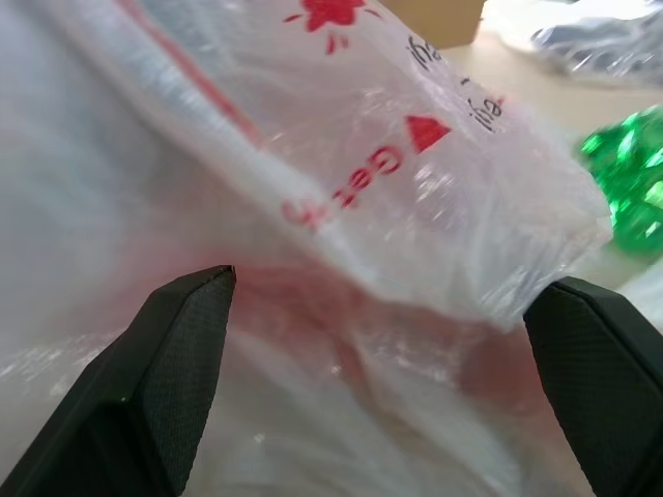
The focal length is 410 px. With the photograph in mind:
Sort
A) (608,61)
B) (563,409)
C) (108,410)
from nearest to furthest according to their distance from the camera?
(108,410) < (563,409) < (608,61)

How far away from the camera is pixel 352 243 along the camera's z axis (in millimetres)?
85

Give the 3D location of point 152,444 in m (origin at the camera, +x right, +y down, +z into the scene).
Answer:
(-0.026, 0.028, 0.059)

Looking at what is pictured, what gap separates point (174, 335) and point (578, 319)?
0.231ft

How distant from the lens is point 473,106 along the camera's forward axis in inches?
3.98

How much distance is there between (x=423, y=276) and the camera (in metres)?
0.084

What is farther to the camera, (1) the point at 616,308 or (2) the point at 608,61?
(2) the point at 608,61

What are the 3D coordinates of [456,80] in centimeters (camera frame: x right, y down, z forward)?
(3.2, -4.5, 10.5)

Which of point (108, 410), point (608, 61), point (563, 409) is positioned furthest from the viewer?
point (608, 61)

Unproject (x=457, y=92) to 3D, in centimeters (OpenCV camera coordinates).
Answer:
(3.1, -4.0, 10.2)

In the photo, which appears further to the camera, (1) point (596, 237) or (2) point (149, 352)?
(1) point (596, 237)

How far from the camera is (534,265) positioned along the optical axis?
3.29 inches

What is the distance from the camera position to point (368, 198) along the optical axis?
8.9 cm

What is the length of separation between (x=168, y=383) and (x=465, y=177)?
7.0 centimetres

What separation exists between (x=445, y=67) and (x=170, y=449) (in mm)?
106

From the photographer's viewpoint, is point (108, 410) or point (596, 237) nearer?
point (108, 410)

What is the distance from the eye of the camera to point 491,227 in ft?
0.281

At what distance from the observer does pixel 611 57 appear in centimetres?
39.2

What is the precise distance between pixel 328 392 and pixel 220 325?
0.037 meters

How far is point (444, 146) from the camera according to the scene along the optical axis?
0.295 ft

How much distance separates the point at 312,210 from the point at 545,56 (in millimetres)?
439

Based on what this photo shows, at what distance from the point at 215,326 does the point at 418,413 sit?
5.6 centimetres

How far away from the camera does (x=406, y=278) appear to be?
0.276ft
